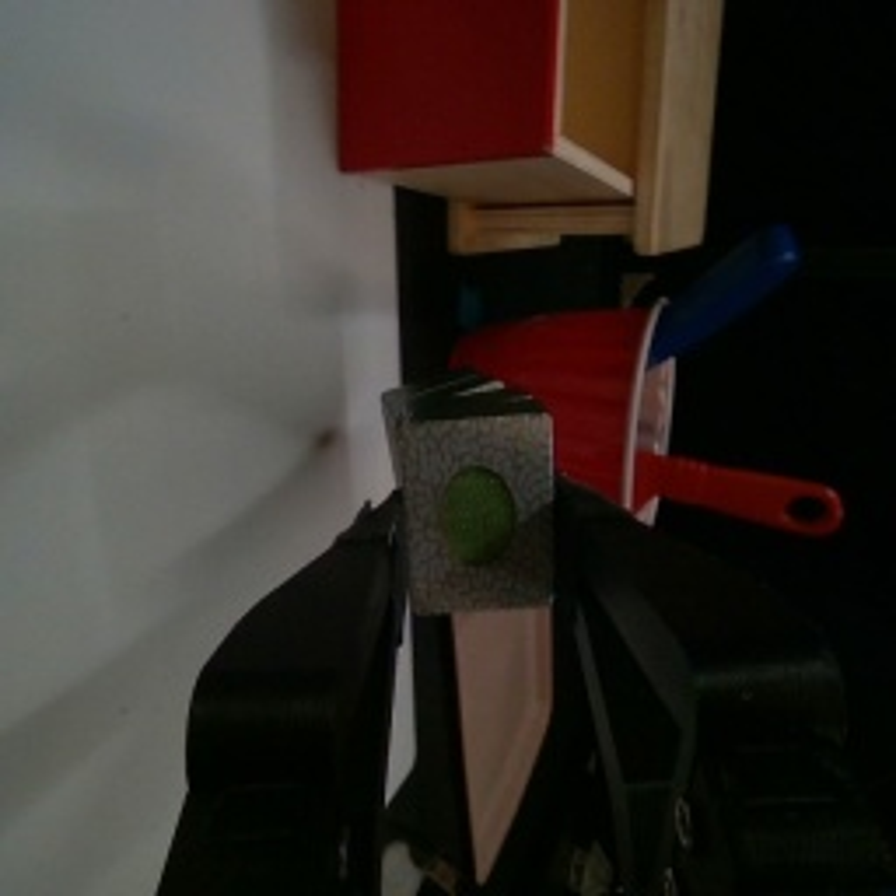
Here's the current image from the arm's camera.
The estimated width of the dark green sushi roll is 1.8 cm.
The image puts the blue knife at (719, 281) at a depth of 27.2 cm.
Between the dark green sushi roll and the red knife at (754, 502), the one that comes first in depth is the dark green sushi roll.
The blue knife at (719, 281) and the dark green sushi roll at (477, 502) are 20.5 cm apart.
